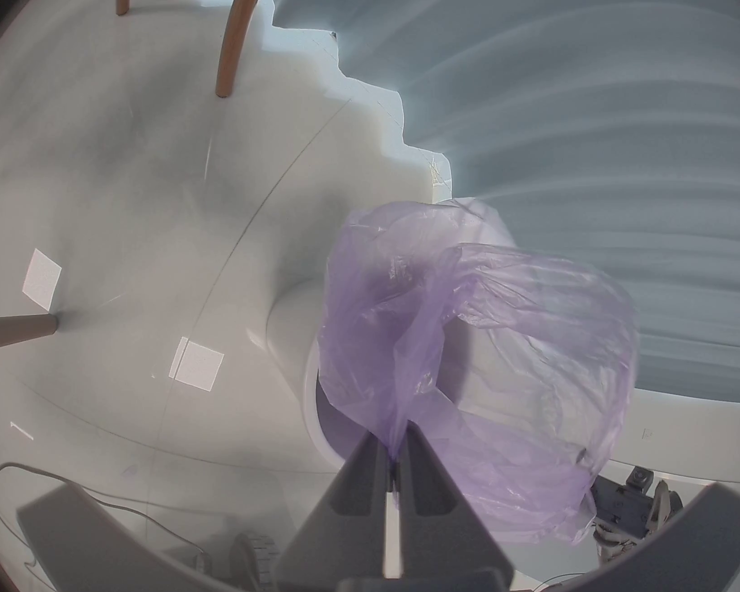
Range to point (x=257, y=402)? Reply in plain English.
Answer:
Point (x=257, y=402) appears at a camera distance of 34.6 centimetres.
Range to point (x=275, y=245)? Reply in plain English.
Answer:
Point (x=275, y=245) appears at a camera distance of 35.9 centimetres.
Range to point (x=235, y=439)? Reply in plain English.
Answer:
Point (x=235, y=439) appears at a camera distance of 32.0 centimetres.
Range to point (x=211, y=282)? Reply in plain English.
Answer:
Point (x=211, y=282) appears at a camera distance of 30.5 centimetres.
